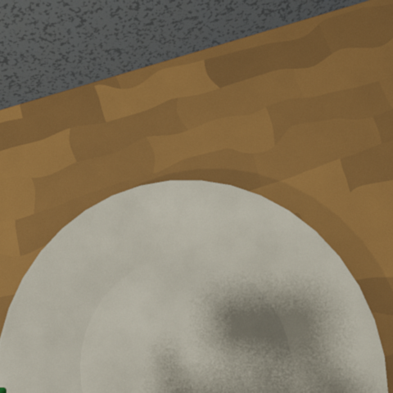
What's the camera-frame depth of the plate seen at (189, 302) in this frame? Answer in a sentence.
Its depth is about 31.4 cm.
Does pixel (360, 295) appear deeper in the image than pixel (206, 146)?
No.
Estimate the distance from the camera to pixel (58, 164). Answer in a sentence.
I'd estimate 35.4 cm.
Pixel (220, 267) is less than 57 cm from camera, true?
Yes.
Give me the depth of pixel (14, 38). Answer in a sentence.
I'd estimate 65.7 cm.
